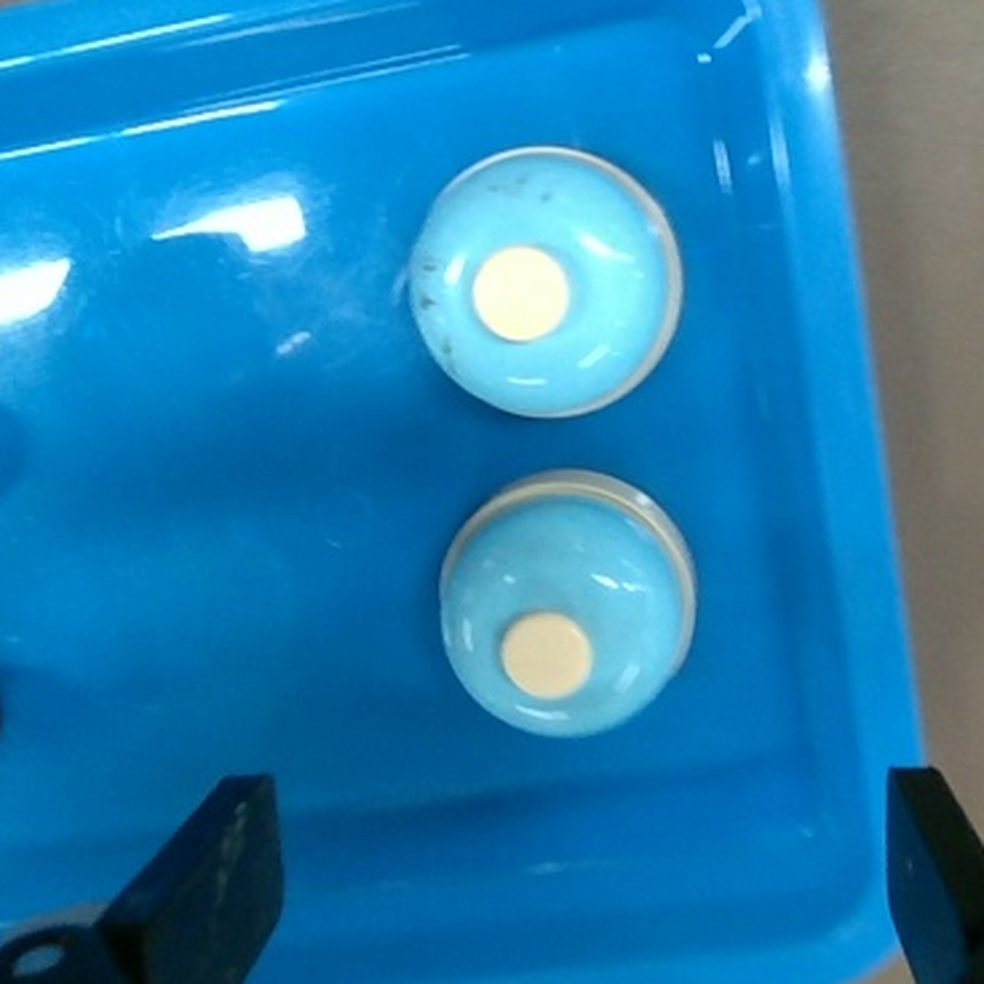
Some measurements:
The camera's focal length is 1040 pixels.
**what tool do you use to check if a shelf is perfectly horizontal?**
a spirit level

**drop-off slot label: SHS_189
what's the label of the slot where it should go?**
SHS_189

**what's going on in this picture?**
two shiny light blue dome-shaped objects with cream-coloured circles on top sit in a blue tray, with dark gripper fingers at the bottom edges.

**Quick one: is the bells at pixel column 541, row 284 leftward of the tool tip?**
Yes

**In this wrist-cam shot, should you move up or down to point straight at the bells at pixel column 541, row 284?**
Up

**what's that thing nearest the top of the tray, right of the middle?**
a light blue dome with a cream circle on top

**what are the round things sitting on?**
a glossy blue tray

